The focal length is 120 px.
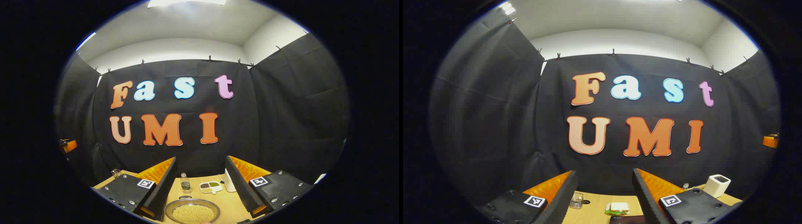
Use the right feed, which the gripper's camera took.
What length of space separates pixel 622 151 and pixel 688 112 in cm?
60.4

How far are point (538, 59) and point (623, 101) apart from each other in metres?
0.819

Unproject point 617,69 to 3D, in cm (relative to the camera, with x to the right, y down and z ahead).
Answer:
(11.6, -38.9, 87.3)

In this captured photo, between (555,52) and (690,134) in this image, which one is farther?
(555,52)

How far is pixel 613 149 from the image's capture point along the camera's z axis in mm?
725

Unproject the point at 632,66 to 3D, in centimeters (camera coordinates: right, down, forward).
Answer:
(24.2, -42.1, 86.6)

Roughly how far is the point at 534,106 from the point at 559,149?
0.419 meters

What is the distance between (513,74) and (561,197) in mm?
831

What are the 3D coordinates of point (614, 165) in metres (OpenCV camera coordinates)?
(0.083, 0.397, 0.698)

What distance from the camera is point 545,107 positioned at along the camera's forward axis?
32.92 inches

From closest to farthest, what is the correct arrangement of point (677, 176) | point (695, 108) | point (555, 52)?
point (677, 176)
point (695, 108)
point (555, 52)

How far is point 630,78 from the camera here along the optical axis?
83.8 cm

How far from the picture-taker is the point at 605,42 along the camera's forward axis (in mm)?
1106

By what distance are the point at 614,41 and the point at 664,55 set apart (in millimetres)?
577

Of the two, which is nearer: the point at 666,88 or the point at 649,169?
the point at 649,169

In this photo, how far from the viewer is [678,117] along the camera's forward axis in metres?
0.724

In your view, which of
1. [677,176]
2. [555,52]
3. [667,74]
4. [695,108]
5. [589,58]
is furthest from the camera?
[555,52]

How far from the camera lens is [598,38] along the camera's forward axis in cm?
113.4

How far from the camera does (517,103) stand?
620 mm

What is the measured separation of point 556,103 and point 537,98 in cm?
16.8

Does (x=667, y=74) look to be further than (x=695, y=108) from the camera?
Yes

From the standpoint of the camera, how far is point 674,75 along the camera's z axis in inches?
31.72

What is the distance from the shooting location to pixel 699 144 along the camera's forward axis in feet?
2.162
